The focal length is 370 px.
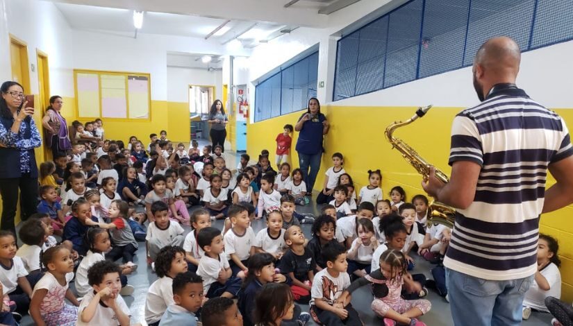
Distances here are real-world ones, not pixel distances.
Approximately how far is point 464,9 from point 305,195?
3.50m

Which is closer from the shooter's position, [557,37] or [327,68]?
[557,37]

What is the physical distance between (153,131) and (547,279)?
11060 mm

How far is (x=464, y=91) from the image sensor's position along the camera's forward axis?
11.9 feet

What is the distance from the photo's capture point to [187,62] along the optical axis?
1529 centimetres

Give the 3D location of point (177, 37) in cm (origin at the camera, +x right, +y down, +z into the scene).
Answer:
(-338, -390, 1148)

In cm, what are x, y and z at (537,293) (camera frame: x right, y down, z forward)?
(186, 96, 274)

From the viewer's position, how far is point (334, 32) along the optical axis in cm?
608

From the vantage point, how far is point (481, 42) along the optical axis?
3.60 m

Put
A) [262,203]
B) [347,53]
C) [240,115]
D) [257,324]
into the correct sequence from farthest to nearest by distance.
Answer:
[240,115]
[347,53]
[262,203]
[257,324]

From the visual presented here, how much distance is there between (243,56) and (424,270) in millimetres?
9676

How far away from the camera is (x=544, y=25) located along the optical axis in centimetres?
296

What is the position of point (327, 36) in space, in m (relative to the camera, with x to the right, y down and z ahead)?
(0.70, -2.16, 6.30)

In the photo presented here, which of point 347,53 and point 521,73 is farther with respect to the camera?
point 347,53

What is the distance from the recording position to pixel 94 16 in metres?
9.23

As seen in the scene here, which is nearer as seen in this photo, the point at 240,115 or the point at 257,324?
the point at 257,324

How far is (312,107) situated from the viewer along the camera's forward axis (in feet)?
20.3

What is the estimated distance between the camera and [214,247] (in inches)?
109

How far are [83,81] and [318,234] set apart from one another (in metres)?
10.3

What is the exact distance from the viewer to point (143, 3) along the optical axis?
17.6 ft

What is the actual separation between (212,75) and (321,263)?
14.9 metres

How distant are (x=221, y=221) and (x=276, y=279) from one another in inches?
90.3

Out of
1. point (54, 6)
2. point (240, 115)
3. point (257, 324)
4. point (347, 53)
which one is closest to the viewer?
point (257, 324)
